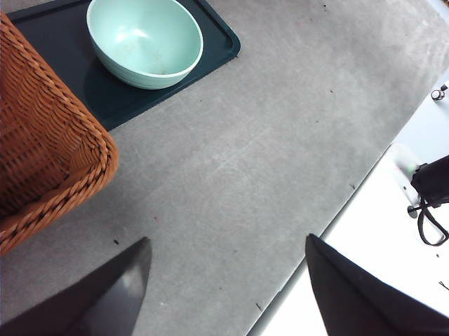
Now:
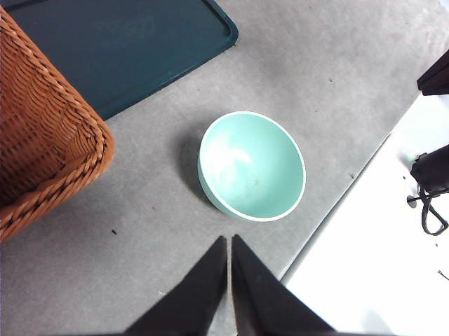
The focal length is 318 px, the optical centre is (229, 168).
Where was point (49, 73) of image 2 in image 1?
[55, 85]
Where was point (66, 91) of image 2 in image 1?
[71, 103]
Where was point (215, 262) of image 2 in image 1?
on the gripper
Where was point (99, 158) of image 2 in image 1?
[103, 169]
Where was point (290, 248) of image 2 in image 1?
[291, 258]
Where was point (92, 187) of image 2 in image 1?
[95, 197]
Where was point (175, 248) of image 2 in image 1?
[176, 258]
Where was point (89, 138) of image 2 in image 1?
[93, 149]
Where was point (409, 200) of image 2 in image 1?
[410, 210]
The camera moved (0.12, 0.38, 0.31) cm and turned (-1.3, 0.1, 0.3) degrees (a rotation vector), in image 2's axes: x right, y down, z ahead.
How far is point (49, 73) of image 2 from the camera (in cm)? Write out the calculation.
In image 1: (55, 85)
Lens distortion: small
Corrected for the turn = (55, 85) rotated by (1.3, -0.1, -0.3) degrees = (53, 78)
Parallax in y = 78 - 73 = 5 px, too small to triangulate
Estimated depth ≈ 26.5 cm
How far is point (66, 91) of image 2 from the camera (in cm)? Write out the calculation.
In image 1: (71, 103)
Lens distortion: small
Corrected for the turn = (71, 103) rotated by (1.3, -0.1, -0.3) degrees = (69, 96)
Parallax in y = 96 - 91 = 5 px, too small to triangulate
Estimated depth ≈ 26.4 cm
